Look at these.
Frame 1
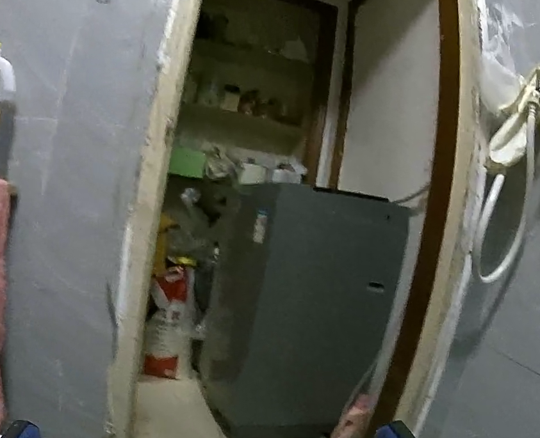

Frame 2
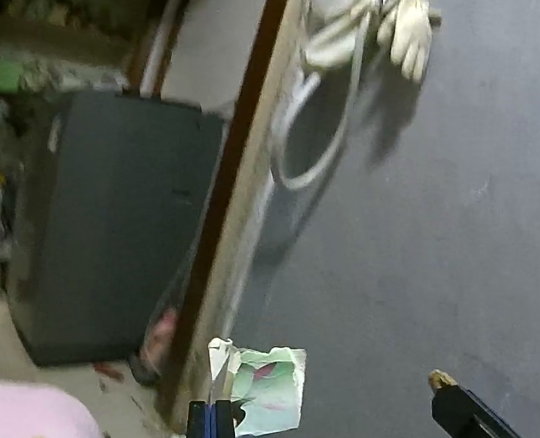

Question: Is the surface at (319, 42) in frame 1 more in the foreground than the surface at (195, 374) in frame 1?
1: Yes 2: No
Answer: 2

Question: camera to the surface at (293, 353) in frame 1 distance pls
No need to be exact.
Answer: 4 ft

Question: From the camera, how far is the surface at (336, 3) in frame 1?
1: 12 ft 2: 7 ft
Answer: 2

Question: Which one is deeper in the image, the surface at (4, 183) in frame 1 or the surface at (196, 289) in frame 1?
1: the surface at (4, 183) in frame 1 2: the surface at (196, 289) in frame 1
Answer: 2

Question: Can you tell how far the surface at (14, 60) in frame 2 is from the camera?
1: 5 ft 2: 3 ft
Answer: 1

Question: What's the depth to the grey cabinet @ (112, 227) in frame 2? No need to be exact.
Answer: 3 ft

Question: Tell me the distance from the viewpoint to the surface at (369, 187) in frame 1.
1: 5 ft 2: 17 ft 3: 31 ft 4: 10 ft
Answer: 1

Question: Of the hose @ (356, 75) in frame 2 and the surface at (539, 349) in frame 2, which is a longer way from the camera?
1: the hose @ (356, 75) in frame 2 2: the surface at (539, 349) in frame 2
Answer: 1

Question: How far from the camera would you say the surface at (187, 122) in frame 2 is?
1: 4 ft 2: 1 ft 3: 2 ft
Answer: 1

